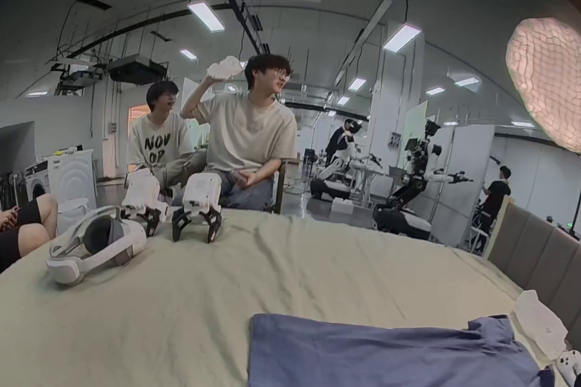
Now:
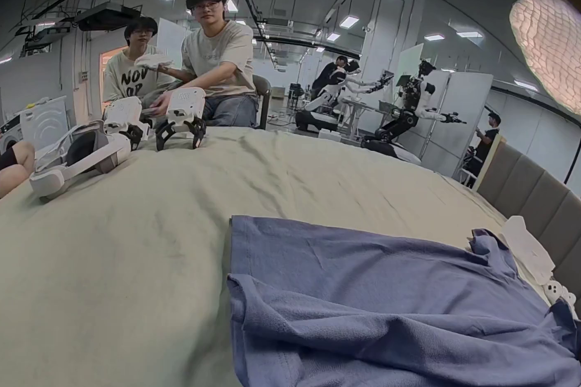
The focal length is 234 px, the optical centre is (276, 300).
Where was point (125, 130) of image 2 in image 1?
[142, 213]
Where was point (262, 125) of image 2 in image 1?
[277, 205]
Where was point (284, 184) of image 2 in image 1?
[294, 301]
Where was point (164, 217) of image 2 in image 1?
[176, 347]
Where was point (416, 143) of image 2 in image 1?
[425, 205]
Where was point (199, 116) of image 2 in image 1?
[214, 205]
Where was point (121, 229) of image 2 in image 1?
[134, 354]
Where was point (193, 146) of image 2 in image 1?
[208, 239]
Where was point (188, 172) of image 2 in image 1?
[201, 280]
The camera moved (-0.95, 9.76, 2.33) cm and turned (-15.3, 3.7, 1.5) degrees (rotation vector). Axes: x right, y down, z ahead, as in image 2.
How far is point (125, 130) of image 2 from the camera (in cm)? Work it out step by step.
Match in image 1: (142, 213)
Lens distortion: too large to triangulate
Depth by eye ≈ 48.2 cm
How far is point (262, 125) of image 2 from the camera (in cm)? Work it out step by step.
Match in image 1: (277, 205)
Lens distortion: too large to triangulate
Depth by eye ≈ 104.7 cm
